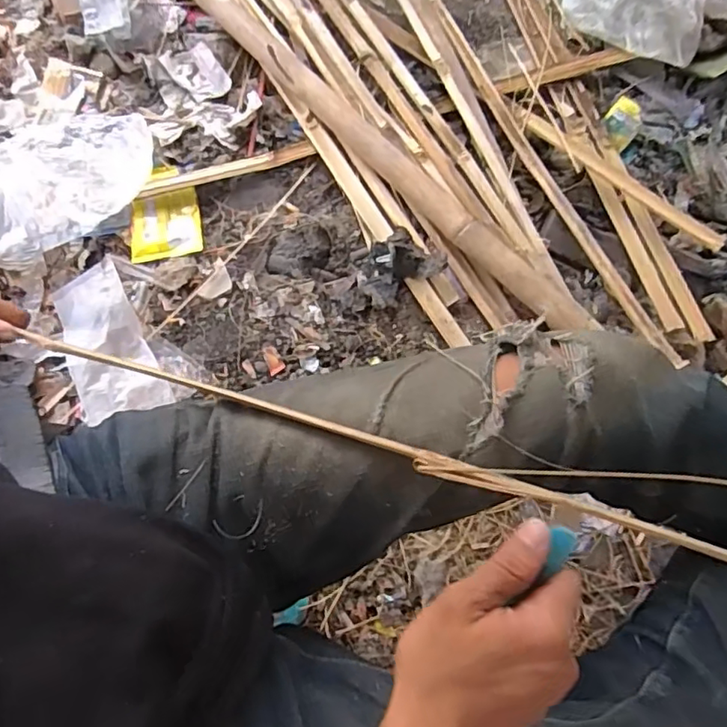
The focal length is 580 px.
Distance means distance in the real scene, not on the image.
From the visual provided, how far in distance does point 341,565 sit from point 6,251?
66.1cm

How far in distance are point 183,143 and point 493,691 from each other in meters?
0.835

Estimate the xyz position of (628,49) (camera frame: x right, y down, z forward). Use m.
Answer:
(0.399, -0.477, 0.913)

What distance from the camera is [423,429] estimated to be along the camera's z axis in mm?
434

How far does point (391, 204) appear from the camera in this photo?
0.826 m

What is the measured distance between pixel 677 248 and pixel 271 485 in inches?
29.03

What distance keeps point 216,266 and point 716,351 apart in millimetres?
722

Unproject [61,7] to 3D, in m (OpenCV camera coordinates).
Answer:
(-0.471, -0.554, 0.885)

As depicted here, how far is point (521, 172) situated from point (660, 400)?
514mm

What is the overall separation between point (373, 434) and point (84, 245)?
0.591 m

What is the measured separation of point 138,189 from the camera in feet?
2.665

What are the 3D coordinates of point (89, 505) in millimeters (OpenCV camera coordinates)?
(-183, 95, 375)

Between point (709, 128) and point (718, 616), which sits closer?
point (718, 616)

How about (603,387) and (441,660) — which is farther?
(603,387)

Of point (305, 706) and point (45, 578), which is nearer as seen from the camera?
point (45, 578)

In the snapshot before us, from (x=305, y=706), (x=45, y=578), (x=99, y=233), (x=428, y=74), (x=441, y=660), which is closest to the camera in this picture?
(x=441, y=660)

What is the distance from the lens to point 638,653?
0.496 meters

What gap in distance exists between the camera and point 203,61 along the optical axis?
87.8 centimetres

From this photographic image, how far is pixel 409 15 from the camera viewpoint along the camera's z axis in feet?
2.988

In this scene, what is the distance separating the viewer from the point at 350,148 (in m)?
0.827

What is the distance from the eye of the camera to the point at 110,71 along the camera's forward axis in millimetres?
873

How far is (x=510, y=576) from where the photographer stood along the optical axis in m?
0.316

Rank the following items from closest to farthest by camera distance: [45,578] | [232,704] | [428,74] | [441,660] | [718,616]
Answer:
[441,660] < [45,578] < [232,704] < [718,616] < [428,74]
